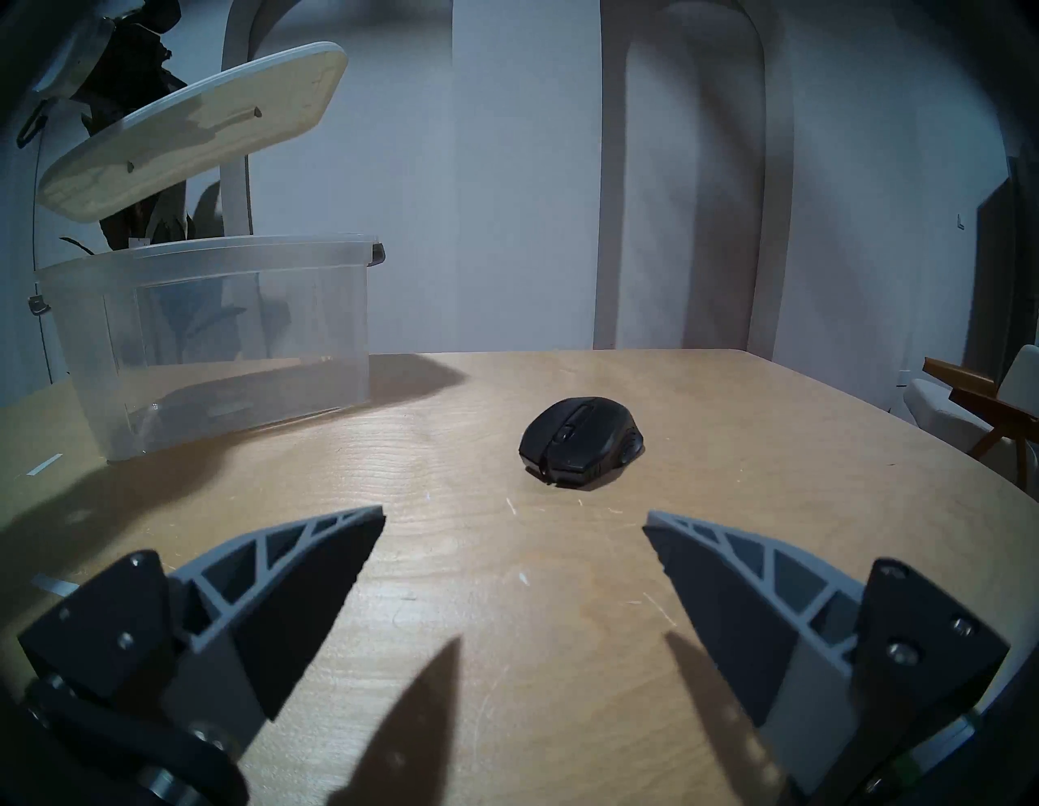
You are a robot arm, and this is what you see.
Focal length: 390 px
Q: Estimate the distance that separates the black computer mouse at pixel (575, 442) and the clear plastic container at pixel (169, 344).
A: Roughly 0.312 meters
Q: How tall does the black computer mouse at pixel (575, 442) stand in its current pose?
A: Roughly 0.036 meters
